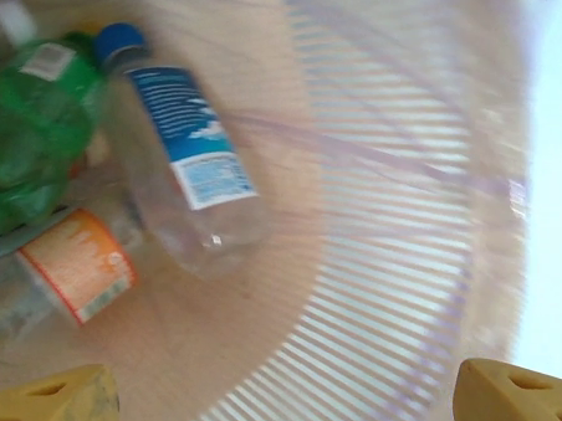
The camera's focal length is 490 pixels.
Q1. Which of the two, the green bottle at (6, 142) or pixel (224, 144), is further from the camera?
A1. pixel (224, 144)

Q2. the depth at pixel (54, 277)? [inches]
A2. about 10.1 inches

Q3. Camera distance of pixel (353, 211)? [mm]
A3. about 238 millimeters

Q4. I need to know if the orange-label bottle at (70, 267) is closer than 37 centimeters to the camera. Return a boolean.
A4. true

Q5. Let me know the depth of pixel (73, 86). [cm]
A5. about 27.5 centimeters

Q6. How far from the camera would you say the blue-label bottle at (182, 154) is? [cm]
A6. about 25.4 centimeters

